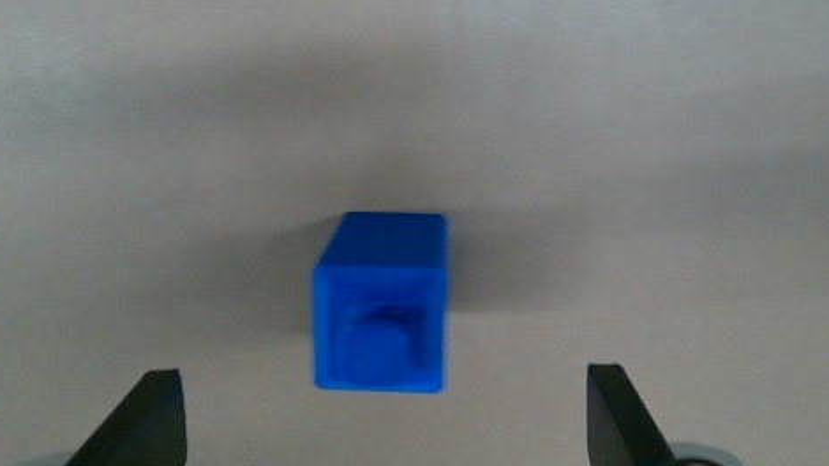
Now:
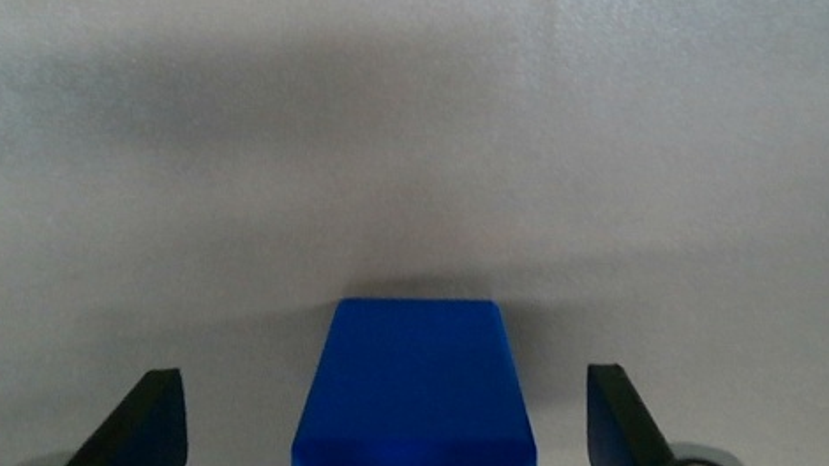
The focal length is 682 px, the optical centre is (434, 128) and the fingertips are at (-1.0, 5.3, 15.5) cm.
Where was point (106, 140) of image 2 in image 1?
[184, 116]
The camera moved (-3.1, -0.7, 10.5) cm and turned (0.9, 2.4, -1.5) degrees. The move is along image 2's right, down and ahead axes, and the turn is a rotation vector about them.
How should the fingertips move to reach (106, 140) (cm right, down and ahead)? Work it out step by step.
In image 1: (184, 116)
Lens distortion: small
Corrected for the turn = (184, 116) rotated by (-0.9, -2.4, 1.5) degrees = (151, 120)
Shift in x = 151 - 106 = 45 px
Pixels from centre = 151 - 434 = -283 px
Depth = (focal length · move right - pixels from centre · move ahead) / shift = (682 · (-3.1) - (-283) · 10.5) / 45 = (-2114.2 - (-2971.5)) / 45 = 857.3 / 45 = 19.1 cm
Right of the camera = (x - centre x) · depth / focal length = (106 - 434) · 19.1 / 682 = -9.2 cm
Down from the camera = (y - centre y) · depth / focal length = (140 - 128) · 19.1 / 682 = 0.3 cm
From the fingertips = (right, down, depth) - fingertips = (-9.2, 0.3, 19.1) - (-1.0, 5.3, 15.5) = (-8.2, -5.0, 3.6) cm
Would the fingertips close on that exact spot? no
